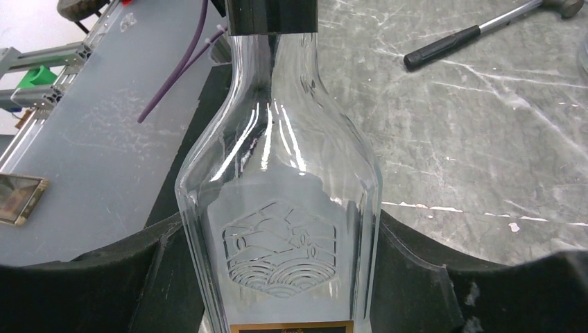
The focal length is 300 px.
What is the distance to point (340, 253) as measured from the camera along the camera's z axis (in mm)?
95

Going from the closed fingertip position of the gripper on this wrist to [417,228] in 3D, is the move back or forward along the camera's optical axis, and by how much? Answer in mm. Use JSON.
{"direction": "forward", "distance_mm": 109}

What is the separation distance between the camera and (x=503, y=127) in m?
0.272

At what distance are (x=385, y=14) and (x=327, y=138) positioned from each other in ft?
1.226

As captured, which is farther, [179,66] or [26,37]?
[26,37]

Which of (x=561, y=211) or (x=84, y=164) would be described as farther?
(x=84, y=164)

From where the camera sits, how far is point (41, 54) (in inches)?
27.16

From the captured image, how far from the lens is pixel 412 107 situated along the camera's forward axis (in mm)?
316

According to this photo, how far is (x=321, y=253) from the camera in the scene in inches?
3.73

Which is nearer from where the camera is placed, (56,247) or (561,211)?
(561,211)

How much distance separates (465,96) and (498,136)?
54 millimetres

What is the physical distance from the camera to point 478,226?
0.243 meters

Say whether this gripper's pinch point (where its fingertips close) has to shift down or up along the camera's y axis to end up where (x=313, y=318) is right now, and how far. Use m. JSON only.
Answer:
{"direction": "down", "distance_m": 0.036}

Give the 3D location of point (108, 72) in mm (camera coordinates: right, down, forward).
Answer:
(-376, -182, 587)

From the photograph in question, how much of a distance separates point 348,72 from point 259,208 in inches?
12.46

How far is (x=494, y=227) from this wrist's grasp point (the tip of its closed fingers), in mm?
187

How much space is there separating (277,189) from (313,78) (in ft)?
0.115

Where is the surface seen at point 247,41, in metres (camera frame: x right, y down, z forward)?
(-0.015, -0.035, 0.085)

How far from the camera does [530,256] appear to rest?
8.72 inches

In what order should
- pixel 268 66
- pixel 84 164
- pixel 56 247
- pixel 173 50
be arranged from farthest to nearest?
pixel 173 50, pixel 84 164, pixel 56 247, pixel 268 66

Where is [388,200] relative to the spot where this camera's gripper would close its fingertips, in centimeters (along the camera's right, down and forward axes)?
(8.8, 1.4, 12.9)

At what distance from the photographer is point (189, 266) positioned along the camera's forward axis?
102mm

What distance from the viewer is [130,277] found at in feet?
0.224

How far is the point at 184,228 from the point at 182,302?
0.024 metres

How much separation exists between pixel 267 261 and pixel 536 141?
0.898 ft

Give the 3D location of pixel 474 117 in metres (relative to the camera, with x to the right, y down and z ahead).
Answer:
(0.168, -0.046, 0.287)

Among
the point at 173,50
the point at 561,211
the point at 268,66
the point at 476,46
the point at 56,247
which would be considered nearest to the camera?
the point at 268,66
